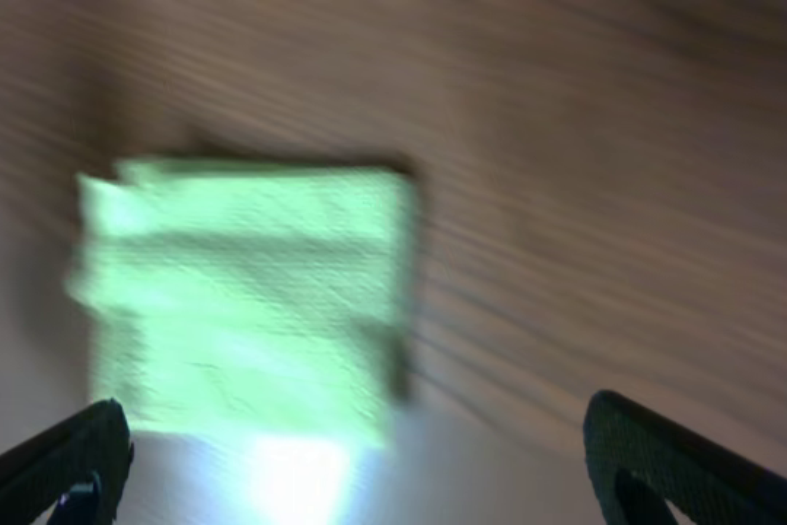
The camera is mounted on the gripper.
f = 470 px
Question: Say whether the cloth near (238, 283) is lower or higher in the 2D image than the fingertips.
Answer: Higher

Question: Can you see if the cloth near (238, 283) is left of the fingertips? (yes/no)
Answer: Yes

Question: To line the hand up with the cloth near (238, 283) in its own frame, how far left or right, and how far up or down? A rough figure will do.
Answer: Left 50 mm, down 29 mm

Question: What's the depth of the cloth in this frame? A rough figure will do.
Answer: 218 mm

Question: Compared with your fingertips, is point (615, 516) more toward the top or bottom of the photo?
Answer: Bottom

